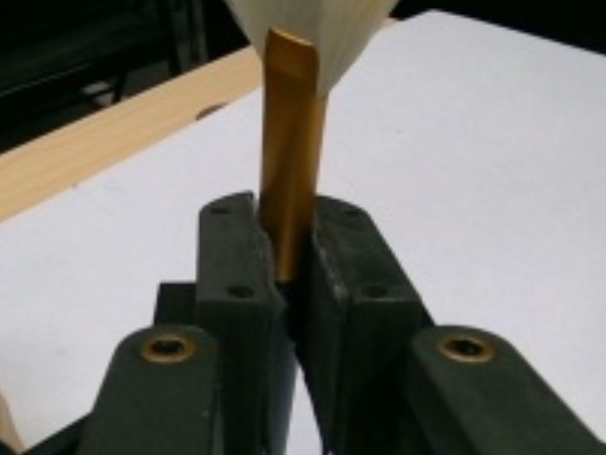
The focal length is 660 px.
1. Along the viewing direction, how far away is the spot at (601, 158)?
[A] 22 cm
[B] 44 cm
B
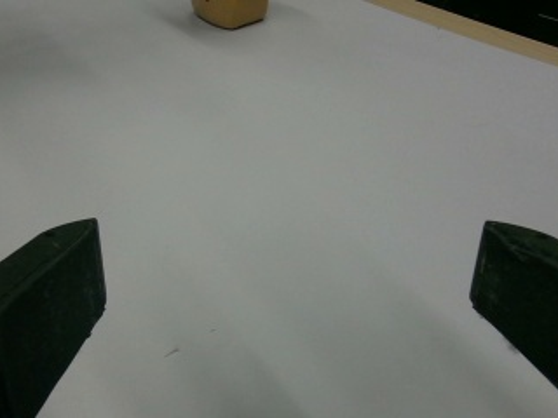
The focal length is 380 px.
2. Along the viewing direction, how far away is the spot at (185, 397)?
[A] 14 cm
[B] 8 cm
A
